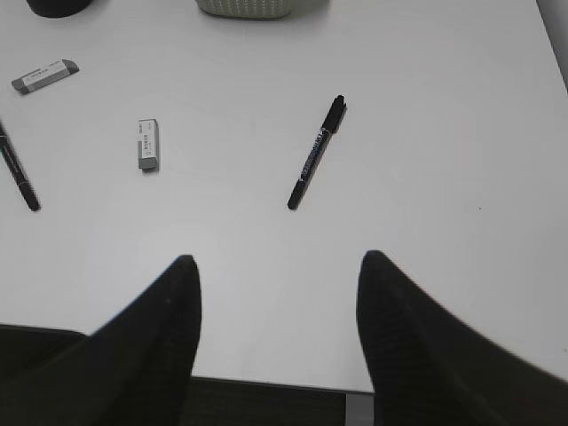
**distance camera point (290, 116)
Use cm. Roughly is fine.**
43 cm.

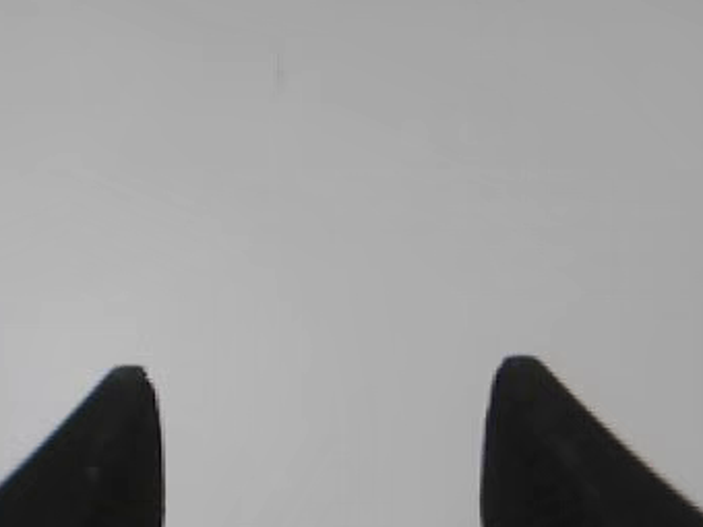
**distance camera point (123, 393)
Use cm. Roughly is fine.**
11 cm.

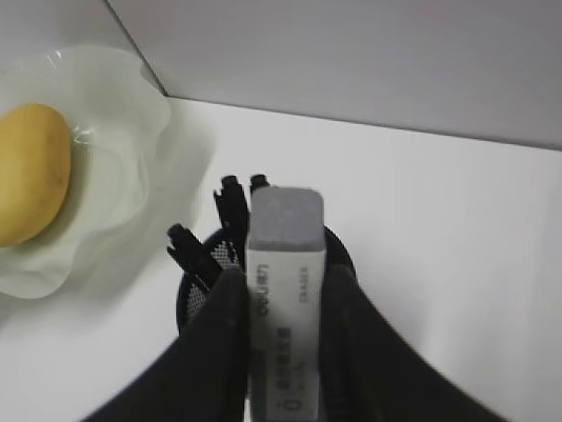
**distance camera point (86, 188)
Use cm. Roughly is fine.**
40 cm.

